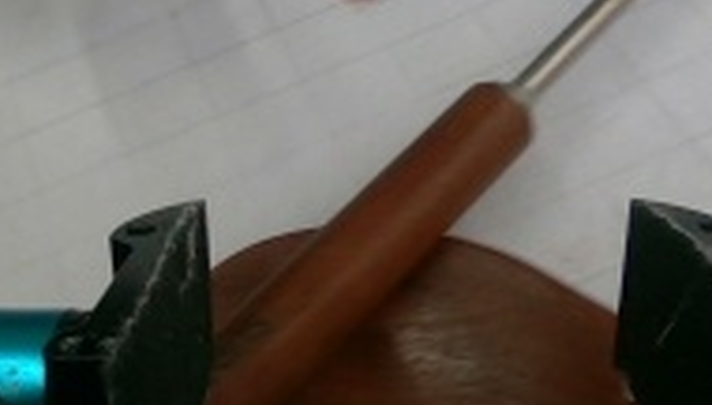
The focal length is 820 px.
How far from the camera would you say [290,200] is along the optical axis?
191mm

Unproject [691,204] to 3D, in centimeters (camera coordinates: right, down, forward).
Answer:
(7.2, 0.0, 17.7)

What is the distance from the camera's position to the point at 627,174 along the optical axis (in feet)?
0.599

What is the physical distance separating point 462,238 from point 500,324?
0.029 m

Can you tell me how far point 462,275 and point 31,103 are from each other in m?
0.129

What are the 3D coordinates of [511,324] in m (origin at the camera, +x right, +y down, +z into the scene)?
(0.029, 0.023, 0.155)

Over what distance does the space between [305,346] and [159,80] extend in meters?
0.101

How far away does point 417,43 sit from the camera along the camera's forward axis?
210mm

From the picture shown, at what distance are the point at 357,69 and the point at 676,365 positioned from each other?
138 millimetres

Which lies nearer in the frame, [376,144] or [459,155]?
[459,155]

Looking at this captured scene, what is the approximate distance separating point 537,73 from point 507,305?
6.8 centimetres

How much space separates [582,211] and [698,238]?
0.098 meters

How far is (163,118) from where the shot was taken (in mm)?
209

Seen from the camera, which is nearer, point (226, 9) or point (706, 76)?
point (706, 76)

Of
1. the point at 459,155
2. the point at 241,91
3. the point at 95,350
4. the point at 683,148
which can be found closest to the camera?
the point at 95,350

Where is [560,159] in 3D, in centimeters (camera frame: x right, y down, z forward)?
(4.6, -1.0, 18.7)

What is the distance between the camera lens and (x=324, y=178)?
0.632ft

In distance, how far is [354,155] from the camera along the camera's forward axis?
0.195 m

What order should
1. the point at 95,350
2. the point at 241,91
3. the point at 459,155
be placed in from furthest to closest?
the point at 241,91, the point at 459,155, the point at 95,350

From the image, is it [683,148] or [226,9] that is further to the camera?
[226,9]

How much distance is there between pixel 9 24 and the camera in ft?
0.770

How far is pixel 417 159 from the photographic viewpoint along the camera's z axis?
6.17 inches

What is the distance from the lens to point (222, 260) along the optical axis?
0.167 m
